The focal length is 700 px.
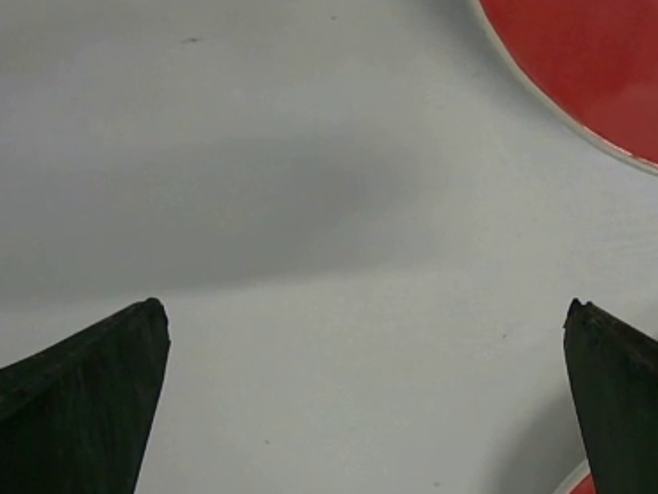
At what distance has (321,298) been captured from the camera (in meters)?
0.238

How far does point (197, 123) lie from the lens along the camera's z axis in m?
0.203

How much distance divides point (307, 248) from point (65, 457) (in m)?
0.127

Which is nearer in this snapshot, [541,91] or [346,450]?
[541,91]

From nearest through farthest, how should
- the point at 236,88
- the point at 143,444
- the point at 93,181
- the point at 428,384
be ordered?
the point at 143,444
the point at 236,88
the point at 93,181
the point at 428,384

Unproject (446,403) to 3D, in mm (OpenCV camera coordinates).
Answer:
(45, 60, 266)

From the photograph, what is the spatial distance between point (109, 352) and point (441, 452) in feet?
0.624

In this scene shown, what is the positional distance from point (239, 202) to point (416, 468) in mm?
142

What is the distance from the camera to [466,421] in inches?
10.67

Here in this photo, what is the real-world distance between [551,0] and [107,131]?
0.127 meters

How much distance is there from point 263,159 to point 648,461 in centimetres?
14.0

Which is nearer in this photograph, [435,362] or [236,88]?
[236,88]

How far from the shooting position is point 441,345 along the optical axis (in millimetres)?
248

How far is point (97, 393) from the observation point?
11.8 centimetres

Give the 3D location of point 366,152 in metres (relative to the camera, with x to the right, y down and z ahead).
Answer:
(0.011, -0.028, 0.205)

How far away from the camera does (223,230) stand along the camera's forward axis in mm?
224

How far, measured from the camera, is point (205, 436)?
282 mm

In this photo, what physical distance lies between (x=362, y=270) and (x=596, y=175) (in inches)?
3.14

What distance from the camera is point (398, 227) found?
8.66 inches

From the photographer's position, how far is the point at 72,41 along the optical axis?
19.1 cm

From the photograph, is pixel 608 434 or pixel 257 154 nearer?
pixel 608 434

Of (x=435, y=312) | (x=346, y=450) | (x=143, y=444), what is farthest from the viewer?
(x=346, y=450)

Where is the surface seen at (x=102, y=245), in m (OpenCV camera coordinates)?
(-0.072, -0.001, 0.230)
